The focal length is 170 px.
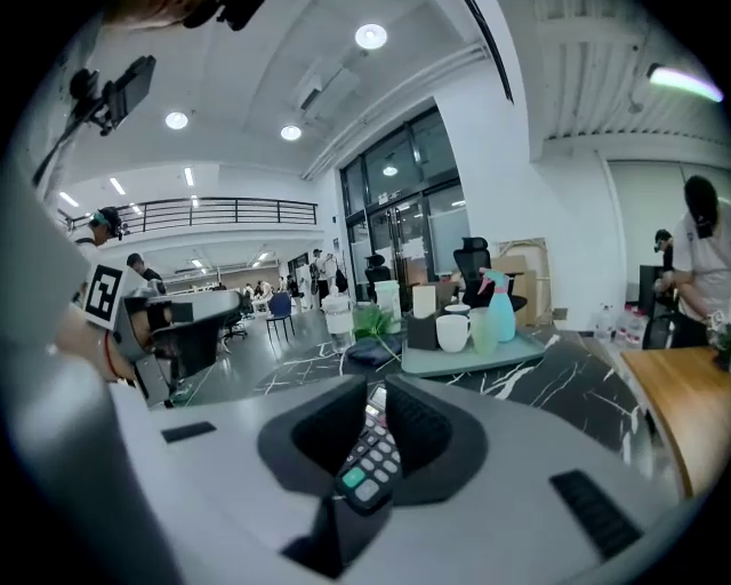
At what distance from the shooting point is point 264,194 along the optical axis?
13.548ft

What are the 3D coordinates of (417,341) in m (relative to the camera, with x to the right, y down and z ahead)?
(0.132, 0.141, 0.466)

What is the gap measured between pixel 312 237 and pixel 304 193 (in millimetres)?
1517

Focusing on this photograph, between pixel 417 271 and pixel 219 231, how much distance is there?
4938mm

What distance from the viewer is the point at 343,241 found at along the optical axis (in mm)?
4831

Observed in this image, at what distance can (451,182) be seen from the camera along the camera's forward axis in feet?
9.340

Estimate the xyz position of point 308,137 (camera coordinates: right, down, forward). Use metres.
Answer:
(-1.704, -4.259, 3.711)

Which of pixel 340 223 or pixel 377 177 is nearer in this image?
pixel 377 177

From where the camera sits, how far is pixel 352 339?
0.520 meters

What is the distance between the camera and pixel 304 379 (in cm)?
38.2

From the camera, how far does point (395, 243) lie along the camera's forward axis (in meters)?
4.072

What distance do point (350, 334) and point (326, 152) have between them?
18.167ft

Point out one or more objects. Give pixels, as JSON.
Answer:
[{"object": "calculator", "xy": [369, 463]}]

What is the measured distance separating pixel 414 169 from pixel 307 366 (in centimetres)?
425.2

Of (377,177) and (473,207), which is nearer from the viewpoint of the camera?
(473,207)

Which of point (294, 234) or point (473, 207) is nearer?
point (473, 207)

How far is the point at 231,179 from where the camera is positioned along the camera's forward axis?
343.9 centimetres

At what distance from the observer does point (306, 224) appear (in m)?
4.977
